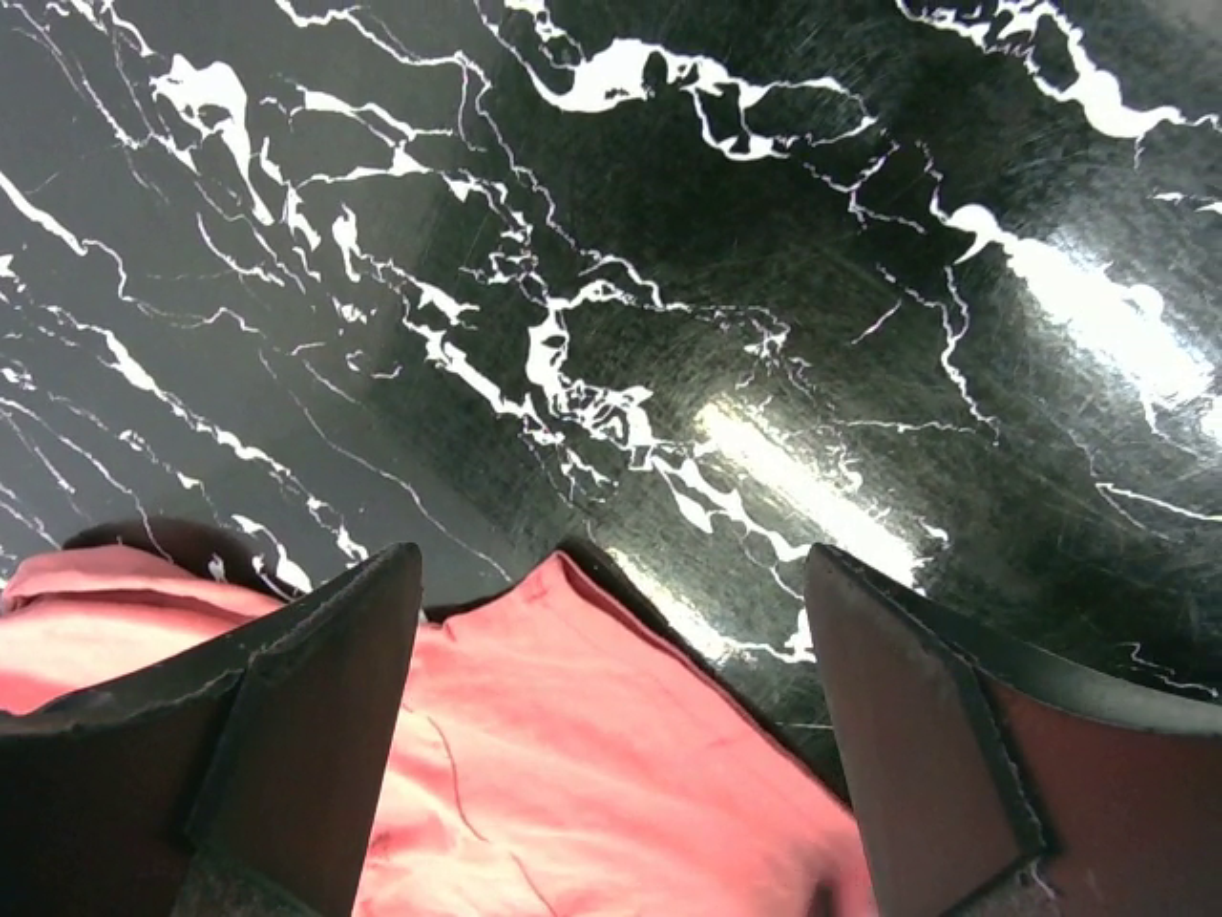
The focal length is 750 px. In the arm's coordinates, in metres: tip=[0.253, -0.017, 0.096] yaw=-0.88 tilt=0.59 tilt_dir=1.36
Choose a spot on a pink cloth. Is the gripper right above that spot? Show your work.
Pink cloth: pixel (575, 774)
Where the gripper would land: (724, 423)
Error right in the picture ~ -0.055 m
Error up in the picture ~ -0.164 m
Picture right, in the arm's axes = (cos(yaw), sin(yaw)) = (cos(-0.88), sin(-0.88)) = (0.637, -0.771)
Picture up, in the arm's axes = (-sin(yaw), cos(yaw)) = (0.771, 0.637)
Move = error right * picture right + error up * picture up = -0.055 * (0.637, -0.771) + (-0.164) * (0.771, 0.637) = (-0.161, -0.062) m
New position = tip + move = (0.253, -0.017) + (-0.161, -0.062) = (0.092, -0.079) m
Distance to move = sqrt((-0.161)**2 + (-0.062)**2) = 0.173 m
Lined up (within 0.02 m)? 0.173 >= 0.02, so no
